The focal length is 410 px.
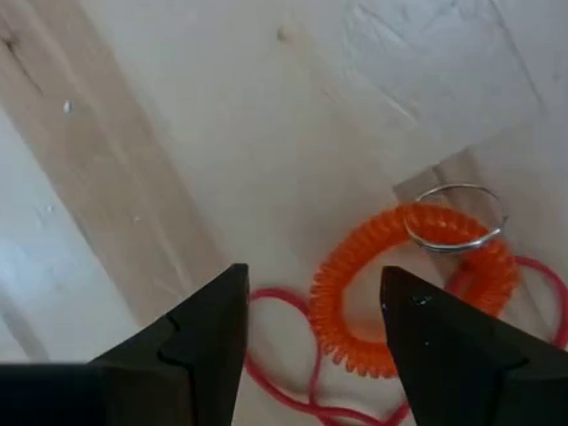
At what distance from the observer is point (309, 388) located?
5.03 inches

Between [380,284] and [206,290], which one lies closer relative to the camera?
[206,290]

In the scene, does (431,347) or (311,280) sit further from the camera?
(311,280)

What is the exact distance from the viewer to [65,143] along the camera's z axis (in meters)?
0.123

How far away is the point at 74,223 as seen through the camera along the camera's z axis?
12.8 cm

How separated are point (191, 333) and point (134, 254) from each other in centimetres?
6.8

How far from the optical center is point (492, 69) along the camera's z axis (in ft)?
0.347

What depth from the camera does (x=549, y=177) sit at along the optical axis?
4.30 inches

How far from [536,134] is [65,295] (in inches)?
5.81

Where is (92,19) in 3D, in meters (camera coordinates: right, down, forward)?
(-0.055, -0.055, 0.115)

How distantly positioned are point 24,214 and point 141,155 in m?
0.045

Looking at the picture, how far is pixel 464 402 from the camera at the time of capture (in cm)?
6.8

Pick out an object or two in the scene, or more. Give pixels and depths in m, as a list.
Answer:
- orange coil (370, 240): 0.112 m

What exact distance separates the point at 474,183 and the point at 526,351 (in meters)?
0.058

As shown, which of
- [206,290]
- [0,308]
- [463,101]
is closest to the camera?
[206,290]

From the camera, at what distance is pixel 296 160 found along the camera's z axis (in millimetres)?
116

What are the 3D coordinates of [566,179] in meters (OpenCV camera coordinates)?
(0.074, -0.009, 0.109)

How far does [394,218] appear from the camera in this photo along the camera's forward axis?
110mm
